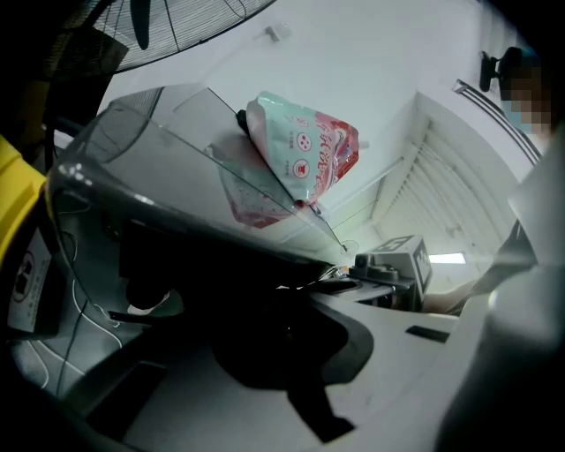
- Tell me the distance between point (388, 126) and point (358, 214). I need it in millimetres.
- 2906 mm
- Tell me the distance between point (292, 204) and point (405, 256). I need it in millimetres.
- 153 mm
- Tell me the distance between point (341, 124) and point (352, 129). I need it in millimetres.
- 47 mm
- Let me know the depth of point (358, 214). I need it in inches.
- 140.1 in
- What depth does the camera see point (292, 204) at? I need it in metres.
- 0.172 m
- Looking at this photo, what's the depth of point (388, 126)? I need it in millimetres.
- 950 mm
